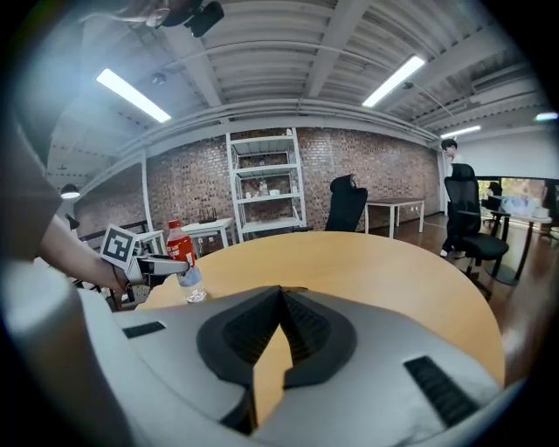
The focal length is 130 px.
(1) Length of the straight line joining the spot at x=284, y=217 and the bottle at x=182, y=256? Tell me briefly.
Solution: It comes to 2.20 metres.
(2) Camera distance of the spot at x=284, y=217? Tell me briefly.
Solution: The spot at x=284, y=217 sits about 2.44 metres away.
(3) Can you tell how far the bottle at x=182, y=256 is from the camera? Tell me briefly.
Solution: Maybe 0.27 metres.
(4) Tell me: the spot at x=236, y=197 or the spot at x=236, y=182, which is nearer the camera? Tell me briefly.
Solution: Closer: the spot at x=236, y=197
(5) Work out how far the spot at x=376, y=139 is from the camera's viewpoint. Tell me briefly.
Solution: 2.44 metres.
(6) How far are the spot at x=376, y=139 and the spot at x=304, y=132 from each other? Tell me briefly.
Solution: Straight line: 1.82 metres.
